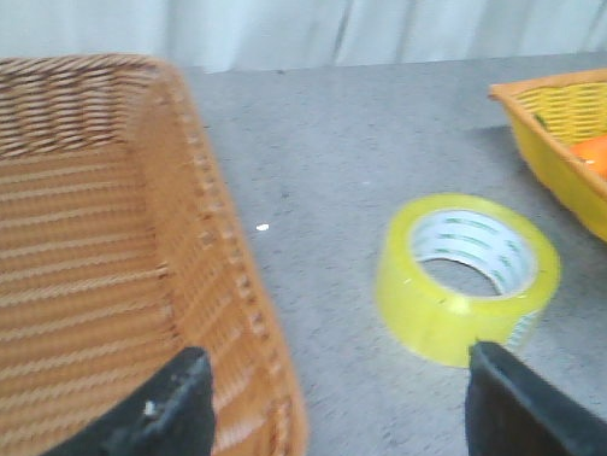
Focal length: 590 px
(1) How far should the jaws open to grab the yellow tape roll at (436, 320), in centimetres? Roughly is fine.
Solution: 10
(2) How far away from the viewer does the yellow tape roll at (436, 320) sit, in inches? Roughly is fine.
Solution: 14
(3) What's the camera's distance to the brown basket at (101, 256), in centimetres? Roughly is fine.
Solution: 36
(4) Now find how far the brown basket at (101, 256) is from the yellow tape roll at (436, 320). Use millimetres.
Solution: 206
